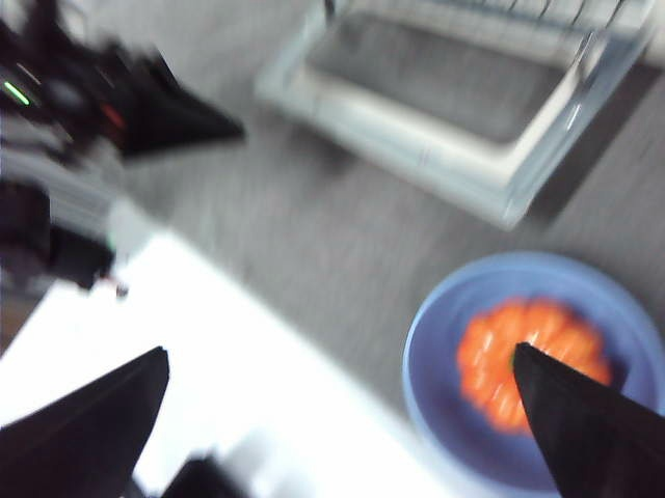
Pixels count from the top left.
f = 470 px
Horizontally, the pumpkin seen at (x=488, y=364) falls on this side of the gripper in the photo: right
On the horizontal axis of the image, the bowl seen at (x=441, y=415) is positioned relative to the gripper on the right.
